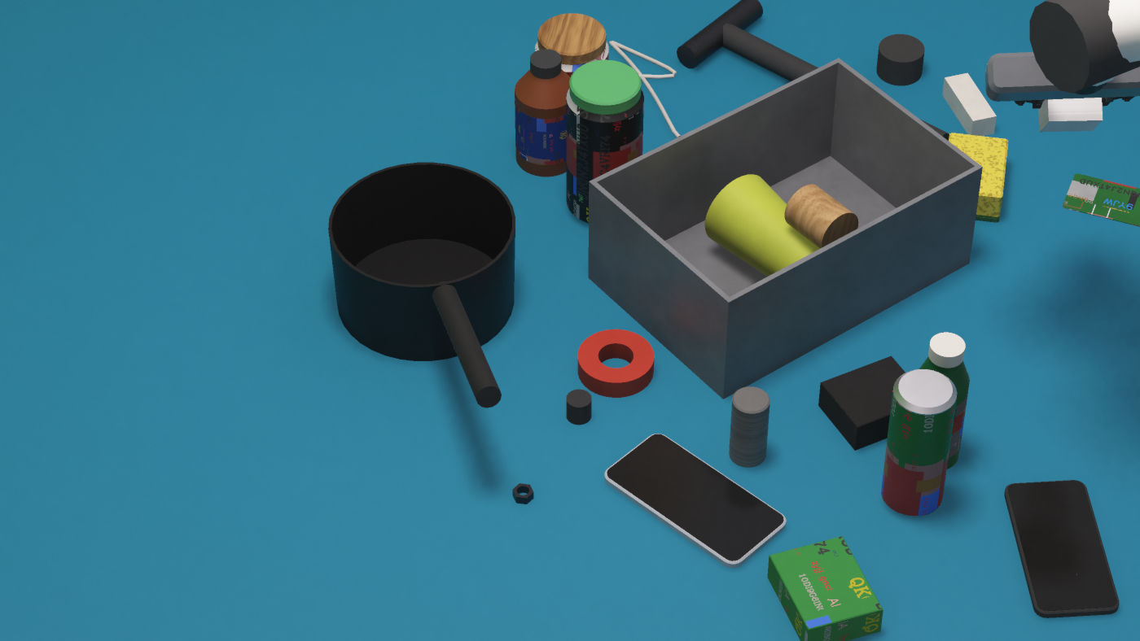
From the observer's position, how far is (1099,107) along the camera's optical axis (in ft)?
7.780

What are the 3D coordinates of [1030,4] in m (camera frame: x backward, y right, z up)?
(-2.873, 0.484, 0.332)

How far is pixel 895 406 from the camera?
2.277 metres

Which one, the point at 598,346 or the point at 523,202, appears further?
the point at 523,202

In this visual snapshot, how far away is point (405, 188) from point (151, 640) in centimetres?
52.9

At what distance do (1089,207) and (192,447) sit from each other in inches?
35.12

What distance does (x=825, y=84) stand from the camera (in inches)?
103.06

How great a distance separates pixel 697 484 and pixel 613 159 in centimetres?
35.5

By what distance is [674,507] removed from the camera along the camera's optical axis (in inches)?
92.46

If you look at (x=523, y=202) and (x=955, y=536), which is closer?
(x=955, y=536)

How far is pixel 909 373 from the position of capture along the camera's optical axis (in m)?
2.288

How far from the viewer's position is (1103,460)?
240.0 centimetres

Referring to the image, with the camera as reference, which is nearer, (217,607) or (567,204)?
(217,607)

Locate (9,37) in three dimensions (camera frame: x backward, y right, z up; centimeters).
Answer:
(-283.2, -58.0, 29.4)

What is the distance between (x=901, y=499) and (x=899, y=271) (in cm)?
26.7

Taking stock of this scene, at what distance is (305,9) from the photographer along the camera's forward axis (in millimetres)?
2867

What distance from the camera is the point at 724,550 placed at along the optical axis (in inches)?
91.07
